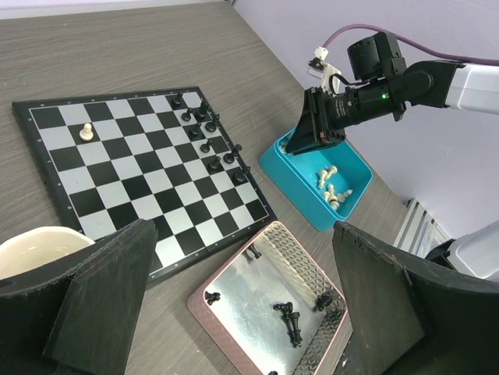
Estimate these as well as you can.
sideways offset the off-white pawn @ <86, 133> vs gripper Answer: Left by 21 cm.
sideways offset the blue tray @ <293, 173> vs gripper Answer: Right by 8 cm.
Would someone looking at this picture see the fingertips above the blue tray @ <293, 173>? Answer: No.
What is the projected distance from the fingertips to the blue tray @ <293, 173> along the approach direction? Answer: 27 cm.
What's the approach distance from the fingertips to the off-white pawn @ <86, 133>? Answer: 23 cm.
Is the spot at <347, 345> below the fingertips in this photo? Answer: Yes.
